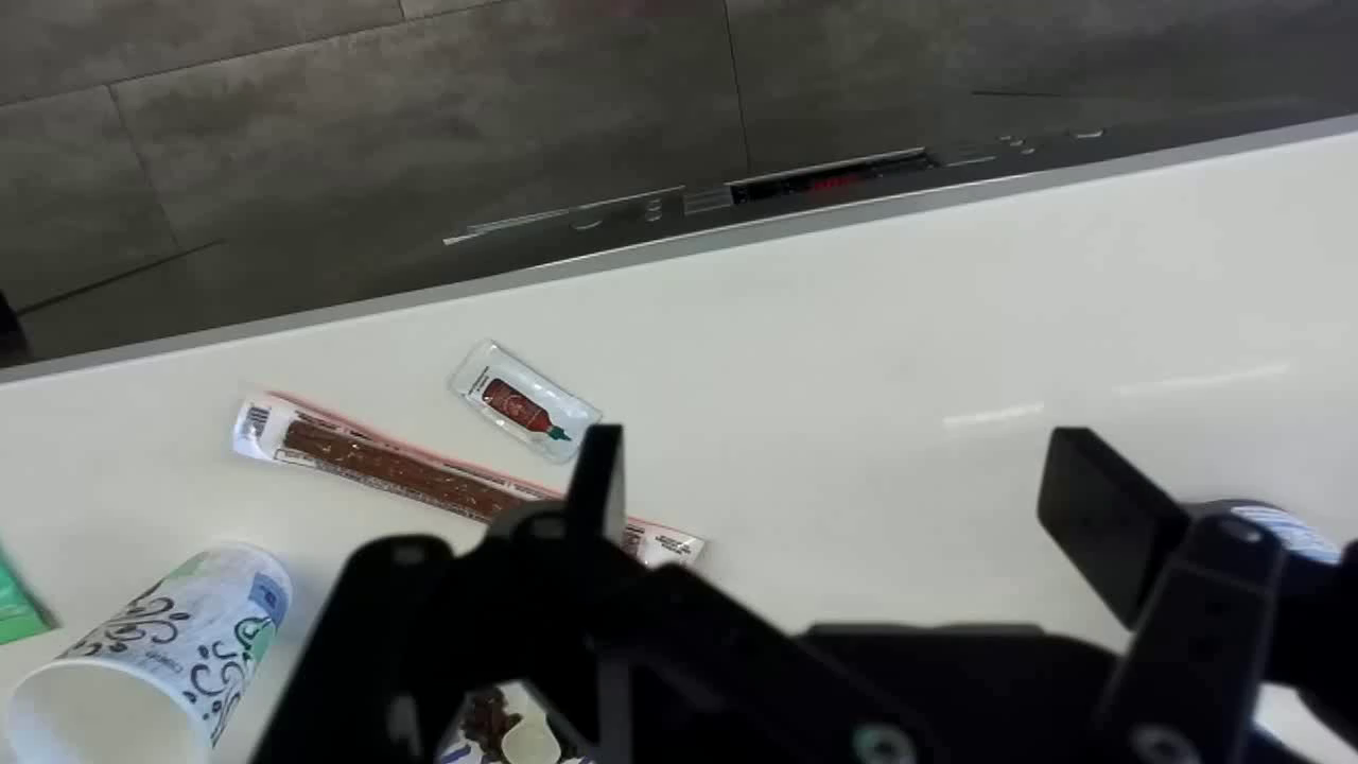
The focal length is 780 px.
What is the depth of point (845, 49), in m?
1.128
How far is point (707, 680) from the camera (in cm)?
8.0
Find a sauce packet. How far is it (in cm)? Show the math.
Location: (502, 388)
Edges: (504, 430), (540, 375)
Size in the image = sqrt((540 - 504)^2 + (430 - 375)^2) = 66 px
Real size: about 3.6 cm
Distance = focal length * real size / size in the image = 780 * 3.6 / 66 = 42.5 cm
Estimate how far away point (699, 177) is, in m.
1.196
